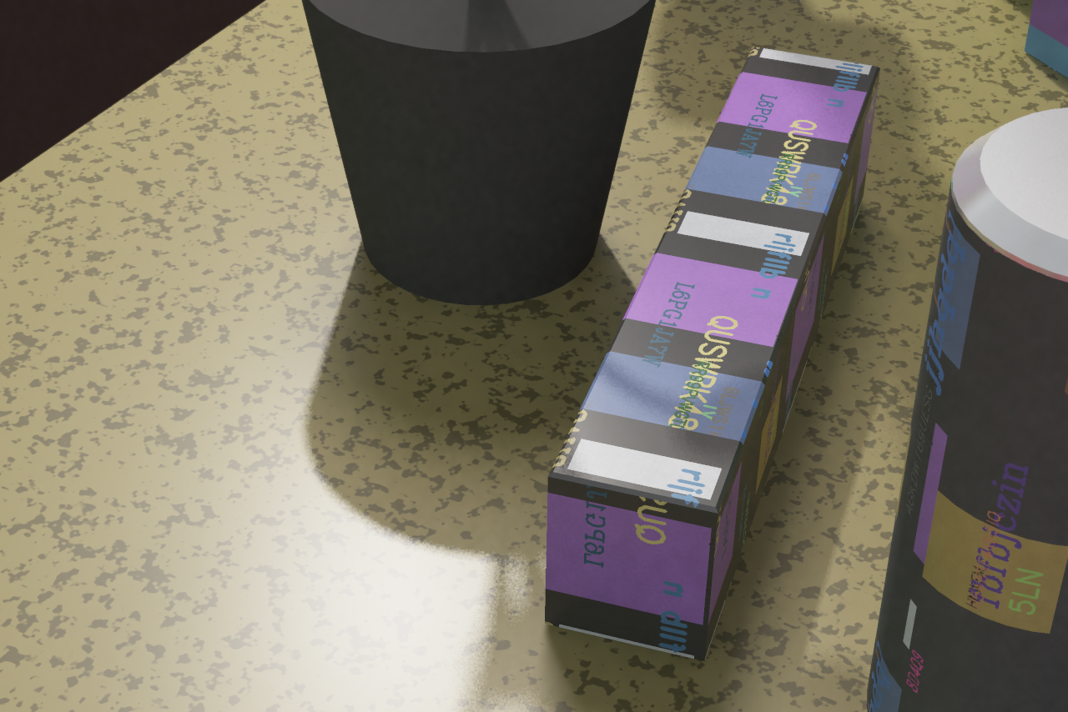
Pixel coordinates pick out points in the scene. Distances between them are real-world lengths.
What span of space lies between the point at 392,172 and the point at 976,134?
195 mm

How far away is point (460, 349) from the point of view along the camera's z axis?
1.674ft

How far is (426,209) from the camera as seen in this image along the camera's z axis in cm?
50.4

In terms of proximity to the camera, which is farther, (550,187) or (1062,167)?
(550,187)

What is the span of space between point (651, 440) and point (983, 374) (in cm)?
9.7

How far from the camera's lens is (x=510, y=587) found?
1.449 feet

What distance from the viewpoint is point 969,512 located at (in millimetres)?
350

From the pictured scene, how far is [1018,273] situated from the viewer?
1.043 ft

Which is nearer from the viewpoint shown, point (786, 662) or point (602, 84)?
point (786, 662)

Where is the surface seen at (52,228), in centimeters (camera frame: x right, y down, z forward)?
(-13.3, -3.5, 55.2)

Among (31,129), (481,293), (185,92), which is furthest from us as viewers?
(31,129)

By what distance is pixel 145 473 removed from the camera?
470 millimetres

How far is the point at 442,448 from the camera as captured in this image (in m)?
0.48

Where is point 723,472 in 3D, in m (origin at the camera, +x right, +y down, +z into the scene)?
(0.039, 0.024, 0.407)

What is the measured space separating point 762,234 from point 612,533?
100 millimetres

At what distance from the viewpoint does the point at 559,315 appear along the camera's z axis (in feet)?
1.72

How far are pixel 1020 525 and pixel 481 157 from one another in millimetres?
190

